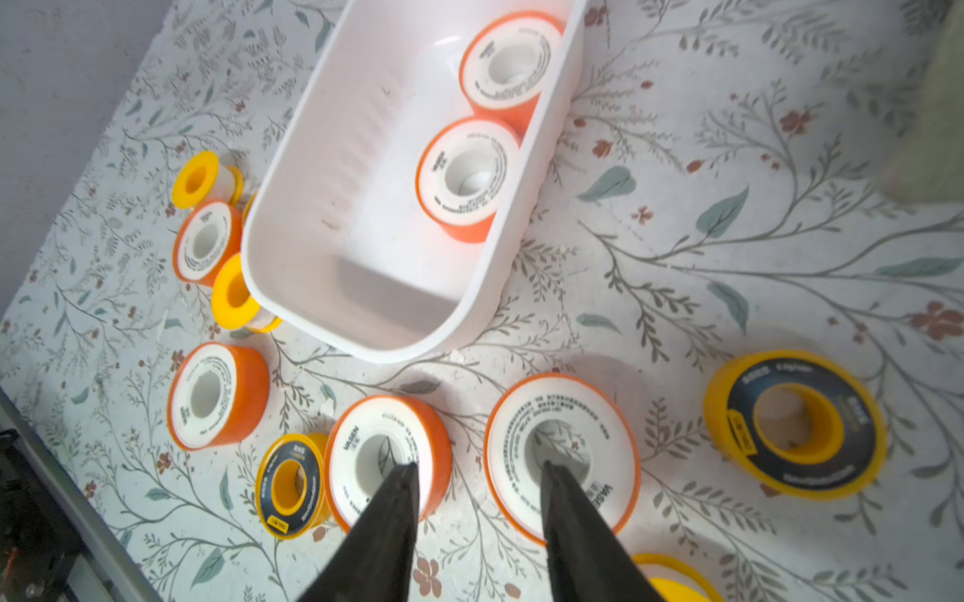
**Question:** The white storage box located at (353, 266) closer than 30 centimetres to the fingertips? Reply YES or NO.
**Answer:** YES

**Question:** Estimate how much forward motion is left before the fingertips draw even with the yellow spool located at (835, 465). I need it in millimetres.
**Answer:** around 28 millimetres

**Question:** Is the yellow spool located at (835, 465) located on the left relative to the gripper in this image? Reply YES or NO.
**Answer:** NO

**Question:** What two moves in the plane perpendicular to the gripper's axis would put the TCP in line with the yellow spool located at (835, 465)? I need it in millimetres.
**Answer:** right: 138 millimetres, down: 26 millimetres

